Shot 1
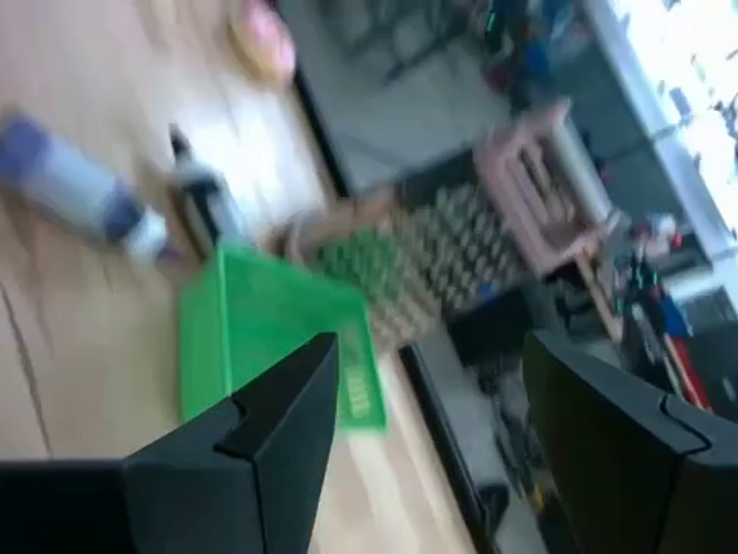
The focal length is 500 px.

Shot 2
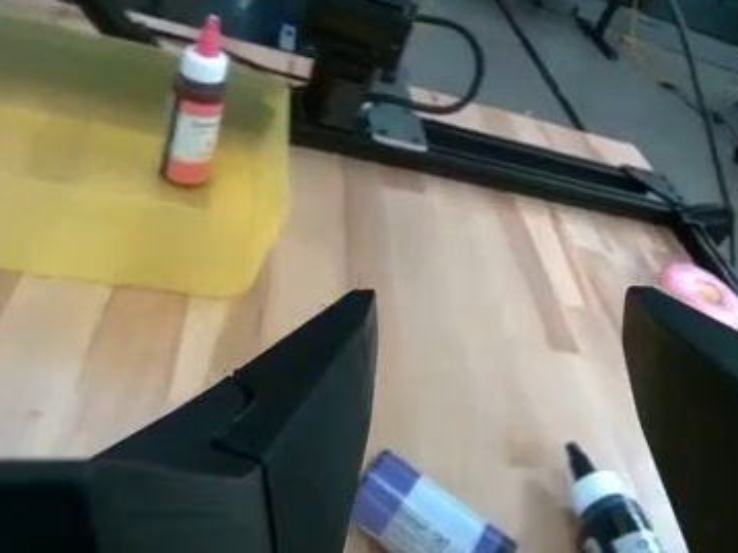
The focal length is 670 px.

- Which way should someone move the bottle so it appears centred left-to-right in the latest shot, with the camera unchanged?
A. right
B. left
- B
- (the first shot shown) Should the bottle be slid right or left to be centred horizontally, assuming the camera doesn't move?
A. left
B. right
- B
